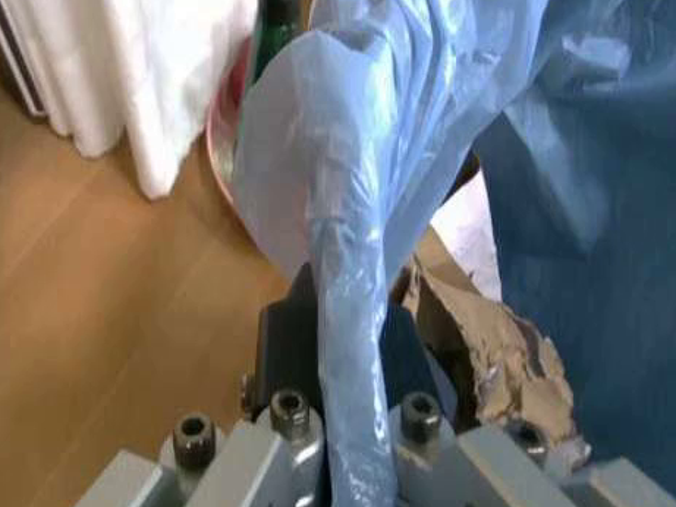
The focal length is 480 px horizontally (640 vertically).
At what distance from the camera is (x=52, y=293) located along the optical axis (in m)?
0.41

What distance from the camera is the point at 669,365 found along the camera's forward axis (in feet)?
0.69

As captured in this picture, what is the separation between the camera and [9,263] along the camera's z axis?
16.39 inches

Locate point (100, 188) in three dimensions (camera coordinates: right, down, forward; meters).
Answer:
(-0.239, -0.050, 0.460)

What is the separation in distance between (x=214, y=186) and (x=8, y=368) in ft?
0.74

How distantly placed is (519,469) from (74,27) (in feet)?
1.40

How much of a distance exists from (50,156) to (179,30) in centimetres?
18.0

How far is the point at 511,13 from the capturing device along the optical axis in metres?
0.15

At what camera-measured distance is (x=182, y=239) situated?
0.46 m

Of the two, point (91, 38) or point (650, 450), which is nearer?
point (650, 450)

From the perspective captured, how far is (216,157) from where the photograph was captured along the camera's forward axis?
1.527 feet

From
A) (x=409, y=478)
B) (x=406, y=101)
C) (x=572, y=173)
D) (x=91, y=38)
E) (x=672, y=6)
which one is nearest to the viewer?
(x=409, y=478)

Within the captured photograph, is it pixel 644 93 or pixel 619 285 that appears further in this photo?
pixel 619 285

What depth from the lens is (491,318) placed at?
0.695ft

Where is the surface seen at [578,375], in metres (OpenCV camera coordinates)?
(0.114, 0.044, 0.237)

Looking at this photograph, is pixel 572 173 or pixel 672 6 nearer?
pixel 672 6

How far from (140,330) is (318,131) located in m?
0.36

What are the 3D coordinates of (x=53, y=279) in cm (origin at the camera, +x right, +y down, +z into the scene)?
(-26.5, 1.7, 41.8)

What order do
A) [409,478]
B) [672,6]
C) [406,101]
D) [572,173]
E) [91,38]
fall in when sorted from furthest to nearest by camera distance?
[91,38], [572,173], [672,6], [406,101], [409,478]

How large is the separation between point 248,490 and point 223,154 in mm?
437

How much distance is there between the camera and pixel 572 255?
0.23 m

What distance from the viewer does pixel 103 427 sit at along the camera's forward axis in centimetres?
37.8

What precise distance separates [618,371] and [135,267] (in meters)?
0.38
